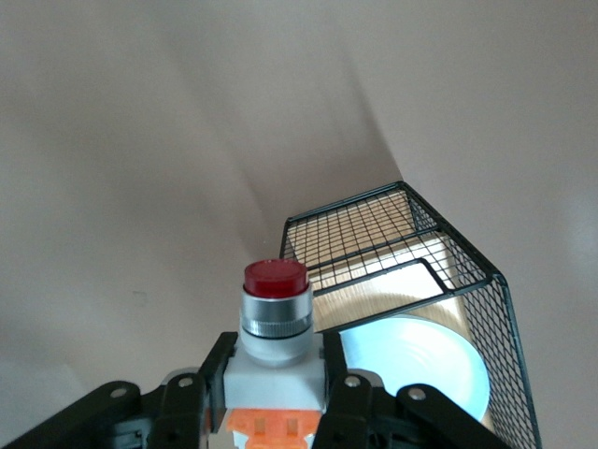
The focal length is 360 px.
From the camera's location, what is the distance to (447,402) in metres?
0.105

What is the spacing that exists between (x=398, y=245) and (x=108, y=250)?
0.390 meters

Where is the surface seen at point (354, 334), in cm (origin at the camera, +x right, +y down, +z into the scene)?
(4.9, 9.8, 33.5)

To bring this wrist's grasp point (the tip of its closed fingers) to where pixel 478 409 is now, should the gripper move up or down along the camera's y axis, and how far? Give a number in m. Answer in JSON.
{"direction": "down", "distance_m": 0.112}

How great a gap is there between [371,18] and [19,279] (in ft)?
1.888

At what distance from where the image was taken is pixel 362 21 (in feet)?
1.280

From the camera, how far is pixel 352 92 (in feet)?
1.361

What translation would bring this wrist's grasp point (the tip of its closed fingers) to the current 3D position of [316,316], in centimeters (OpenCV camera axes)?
(2.1, 0.4, 10.9)

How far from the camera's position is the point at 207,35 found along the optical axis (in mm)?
398

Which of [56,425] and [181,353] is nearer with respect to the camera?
[56,425]

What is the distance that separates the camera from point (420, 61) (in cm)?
40.2

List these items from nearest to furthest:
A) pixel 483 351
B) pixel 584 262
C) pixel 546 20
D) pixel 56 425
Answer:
pixel 56 425
pixel 483 351
pixel 546 20
pixel 584 262

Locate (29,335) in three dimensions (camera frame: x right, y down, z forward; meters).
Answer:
(-0.411, 0.161, 0.542)

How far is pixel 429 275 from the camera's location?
0.254 metres

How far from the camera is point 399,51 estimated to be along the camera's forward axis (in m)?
0.399

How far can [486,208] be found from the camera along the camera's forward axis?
18.00 inches

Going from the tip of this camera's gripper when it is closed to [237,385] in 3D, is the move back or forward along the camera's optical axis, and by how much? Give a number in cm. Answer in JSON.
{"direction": "back", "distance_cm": 3.5}

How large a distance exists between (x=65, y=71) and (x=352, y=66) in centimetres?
33.0

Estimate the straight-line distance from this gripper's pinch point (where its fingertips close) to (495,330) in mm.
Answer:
188

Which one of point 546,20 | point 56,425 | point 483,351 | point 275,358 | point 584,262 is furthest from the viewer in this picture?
point 584,262

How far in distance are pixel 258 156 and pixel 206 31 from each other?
0.147 meters

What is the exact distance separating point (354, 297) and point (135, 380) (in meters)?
0.458

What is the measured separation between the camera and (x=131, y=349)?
0.545 metres

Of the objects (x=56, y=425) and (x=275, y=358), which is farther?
(x=275, y=358)

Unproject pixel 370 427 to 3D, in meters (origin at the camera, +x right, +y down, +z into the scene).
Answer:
(0.020, 0.056, 0.102)

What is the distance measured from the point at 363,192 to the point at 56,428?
0.401 metres

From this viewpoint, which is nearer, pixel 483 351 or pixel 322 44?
pixel 483 351
